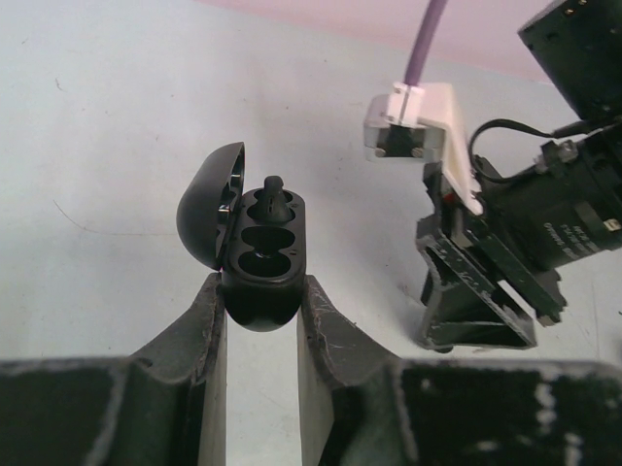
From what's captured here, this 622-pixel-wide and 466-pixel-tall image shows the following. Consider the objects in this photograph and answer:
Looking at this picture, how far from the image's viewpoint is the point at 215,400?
8.5 centimetres

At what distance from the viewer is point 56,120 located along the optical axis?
0.34m

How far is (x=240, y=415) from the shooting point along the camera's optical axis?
0.24m

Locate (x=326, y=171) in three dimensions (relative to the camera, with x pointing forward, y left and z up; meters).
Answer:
(0.410, -0.014, 0.060)

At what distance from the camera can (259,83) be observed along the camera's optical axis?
47.2cm

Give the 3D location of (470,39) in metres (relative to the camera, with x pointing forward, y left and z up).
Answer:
(0.696, -0.257, 0.314)

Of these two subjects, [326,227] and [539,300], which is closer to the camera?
[539,300]

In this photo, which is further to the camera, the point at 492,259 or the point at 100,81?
the point at 100,81

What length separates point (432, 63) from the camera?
662 mm

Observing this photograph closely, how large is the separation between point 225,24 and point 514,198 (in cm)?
44.8

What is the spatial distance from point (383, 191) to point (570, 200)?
0.705 feet

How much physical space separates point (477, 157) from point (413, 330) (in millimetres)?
140

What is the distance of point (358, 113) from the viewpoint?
1.636 feet

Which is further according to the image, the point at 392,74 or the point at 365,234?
the point at 392,74

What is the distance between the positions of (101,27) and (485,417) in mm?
533

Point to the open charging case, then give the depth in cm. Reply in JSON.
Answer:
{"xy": [264, 254], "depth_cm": 12.3}

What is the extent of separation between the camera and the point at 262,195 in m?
0.14

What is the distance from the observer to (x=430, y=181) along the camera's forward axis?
0.27m
